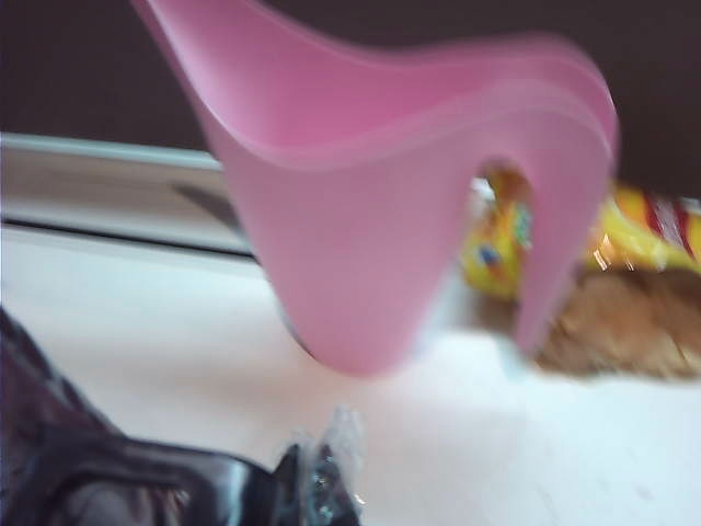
Depth check: is the spot at column 600, row 224 in front of the cup at column 351, row 241 from the camera's point of view? -> No
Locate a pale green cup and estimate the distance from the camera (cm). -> Not in this picture
